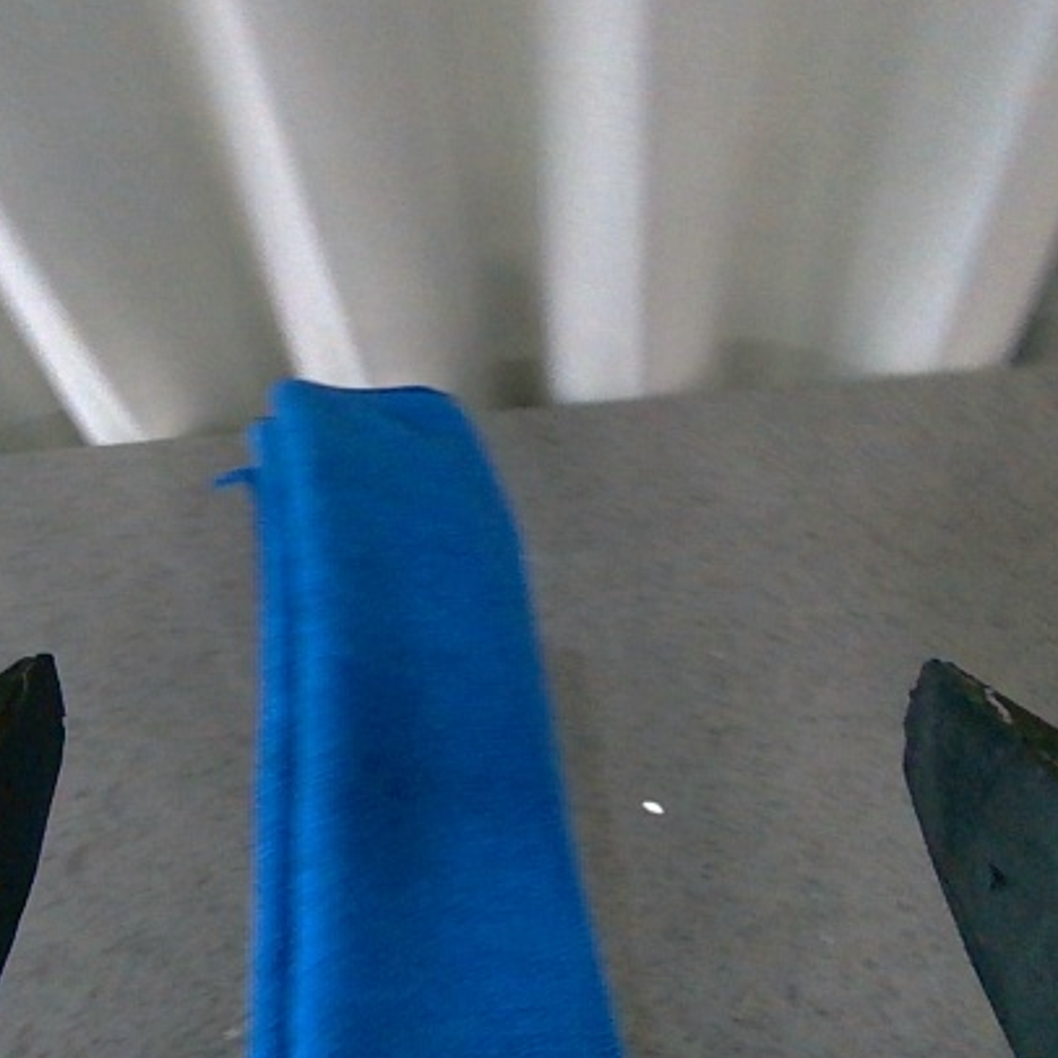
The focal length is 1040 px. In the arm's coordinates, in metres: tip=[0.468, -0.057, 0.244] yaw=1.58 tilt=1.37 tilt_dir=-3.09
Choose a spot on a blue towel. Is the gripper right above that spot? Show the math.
Blue towel: pixel (423, 942)
Spot straight below the gripper: below the picture
Error right in the picture ≈ -0.033 m
Error up in the picture ≈ 0.068 m
Picture right, in the arm's axes = (cos(yaw), sin(yaw)) = (cos(1.58), sin(1.58)) = (-0.009, 1.000)
Picture up, in the arm's axes = (-sin(yaw), cos(yaw)) = (-1.000, -0.009)
Move = error right × picture right + error up × picture up = -0.033 × (-0.009, 1.000) + 0.068 × (-1.000, -0.009) = (-0.068, -0.034) m
Target = tip + move = (0.468, -0.057) + (-0.068, -0.034) = (0.400, -0.091) m
Distance to move = √((-0.068)² + (-0.034)²) = 0.076 m
Lined up (within 0.02 m)? 0.076 ≥ 0.02, so no
